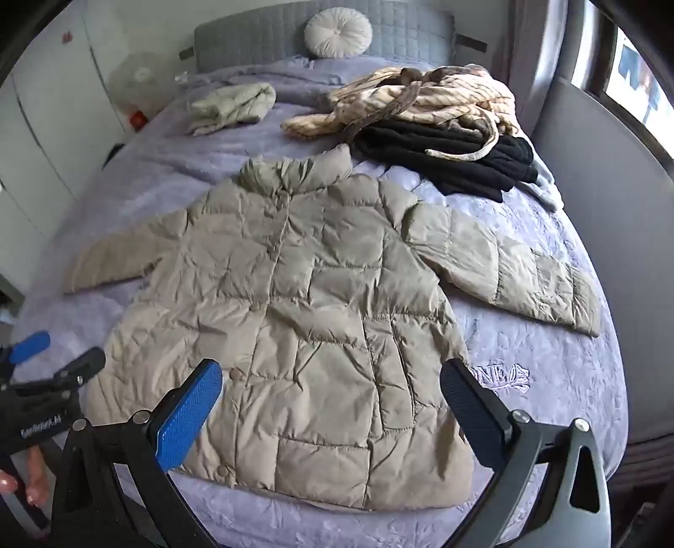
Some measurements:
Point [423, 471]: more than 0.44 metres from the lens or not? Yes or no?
No
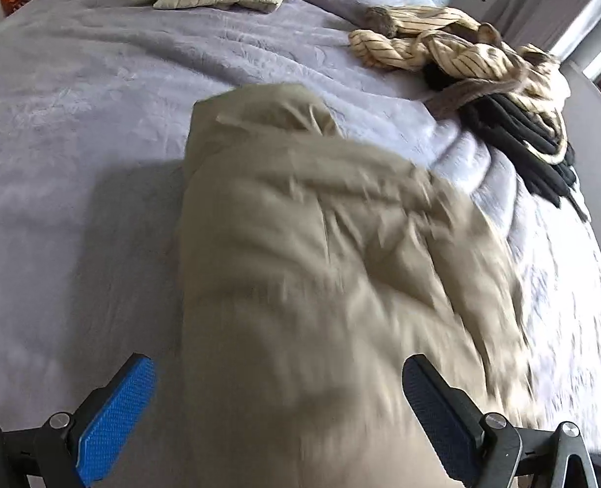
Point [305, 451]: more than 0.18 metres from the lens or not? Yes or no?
No
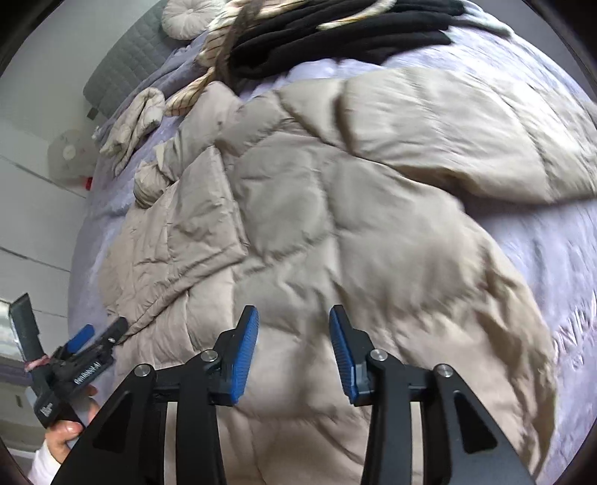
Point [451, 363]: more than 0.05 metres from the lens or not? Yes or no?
Yes
